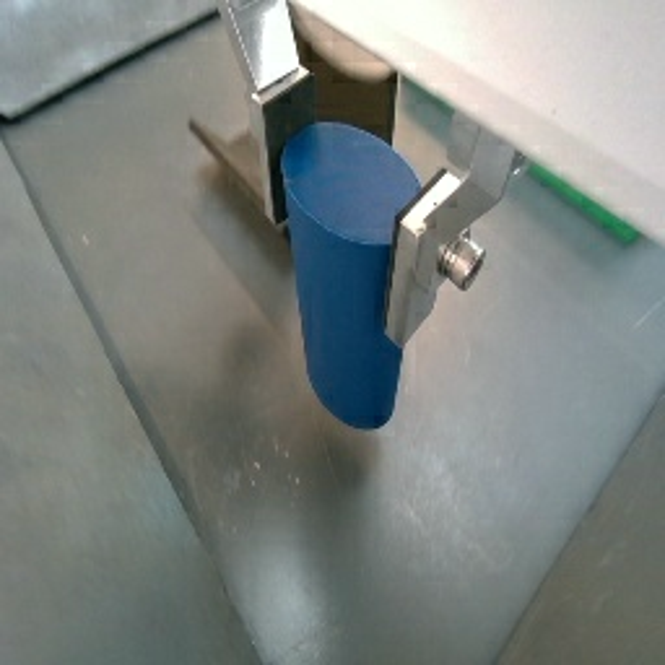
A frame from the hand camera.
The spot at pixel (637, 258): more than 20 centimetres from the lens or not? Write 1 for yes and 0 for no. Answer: 1
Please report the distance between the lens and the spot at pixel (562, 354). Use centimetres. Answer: roughly 25.4 centimetres
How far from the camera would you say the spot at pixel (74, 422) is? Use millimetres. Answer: roughly 209 millimetres
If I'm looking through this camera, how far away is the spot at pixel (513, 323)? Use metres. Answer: roughly 0.266 metres
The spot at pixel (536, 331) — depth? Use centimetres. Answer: roughly 26.2 centimetres
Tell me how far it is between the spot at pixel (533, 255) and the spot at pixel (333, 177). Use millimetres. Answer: roughly 212 millimetres
